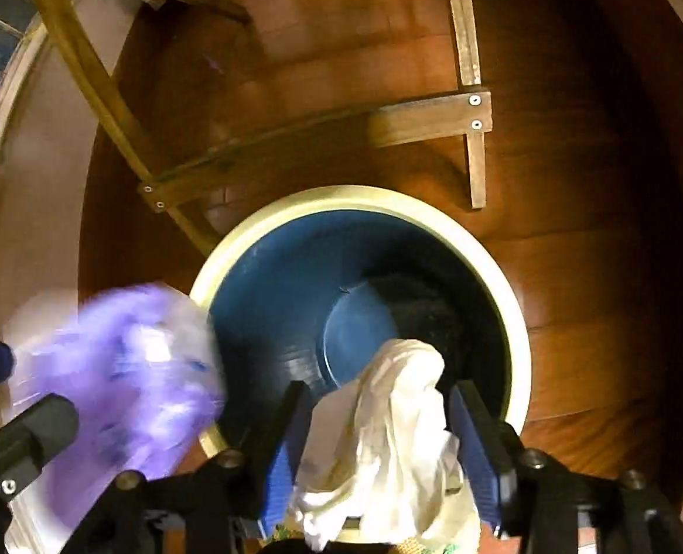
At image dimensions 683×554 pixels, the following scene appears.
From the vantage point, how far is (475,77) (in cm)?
27.8

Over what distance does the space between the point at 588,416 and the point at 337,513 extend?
42.7 cm

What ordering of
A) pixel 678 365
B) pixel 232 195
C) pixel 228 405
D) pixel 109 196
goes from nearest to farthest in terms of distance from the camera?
pixel 228 405, pixel 678 365, pixel 232 195, pixel 109 196

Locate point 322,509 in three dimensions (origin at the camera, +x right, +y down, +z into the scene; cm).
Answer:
(-0.7, 6.8, 9.0)

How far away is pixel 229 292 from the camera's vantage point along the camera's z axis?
26.6 centimetres

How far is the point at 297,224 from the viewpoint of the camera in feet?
0.82

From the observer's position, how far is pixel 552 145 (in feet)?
1.32

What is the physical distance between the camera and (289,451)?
89 mm

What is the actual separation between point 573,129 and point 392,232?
1.168 ft

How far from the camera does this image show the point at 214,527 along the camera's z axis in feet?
0.17

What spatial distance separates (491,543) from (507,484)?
0.47m

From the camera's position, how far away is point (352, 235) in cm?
29.6

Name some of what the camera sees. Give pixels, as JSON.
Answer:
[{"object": "blurred purple plastic wrapper", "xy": [128, 379]}]

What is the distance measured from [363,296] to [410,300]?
5.7 centimetres

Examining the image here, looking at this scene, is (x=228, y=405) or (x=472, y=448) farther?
(x=228, y=405)

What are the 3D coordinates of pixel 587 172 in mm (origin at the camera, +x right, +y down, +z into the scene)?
(324, -147, 384)

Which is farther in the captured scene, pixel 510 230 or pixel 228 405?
pixel 510 230

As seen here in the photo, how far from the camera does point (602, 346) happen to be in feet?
1.18
